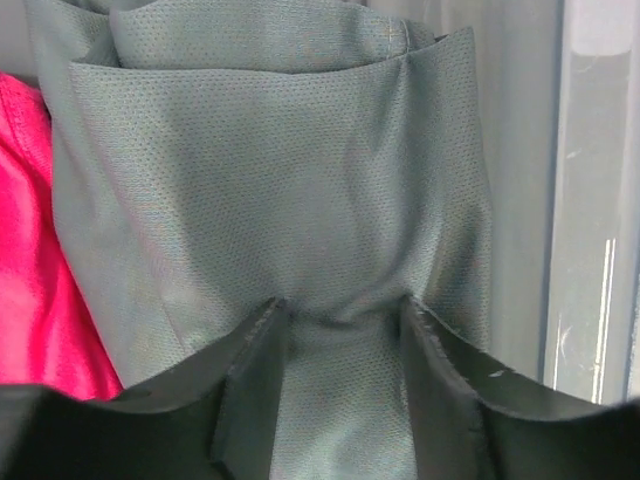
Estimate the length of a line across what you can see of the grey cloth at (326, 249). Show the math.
True size ≈ 14.3 cm
Edges: (75, 274), (487, 234)
Size in pixels = √((487 − 75)² + (274 − 234)²) = 414 px
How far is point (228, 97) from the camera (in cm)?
11.6
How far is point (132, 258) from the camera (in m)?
0.156
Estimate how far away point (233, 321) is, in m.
0.132
